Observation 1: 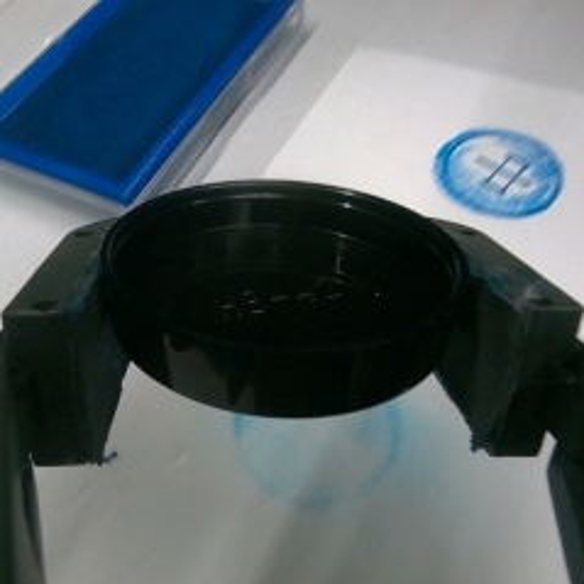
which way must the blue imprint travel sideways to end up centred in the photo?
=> left
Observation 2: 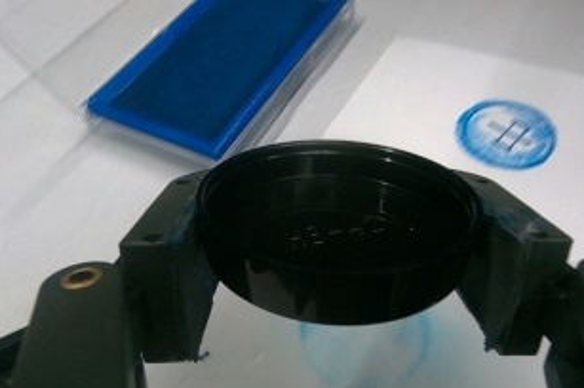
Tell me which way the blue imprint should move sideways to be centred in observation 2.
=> left
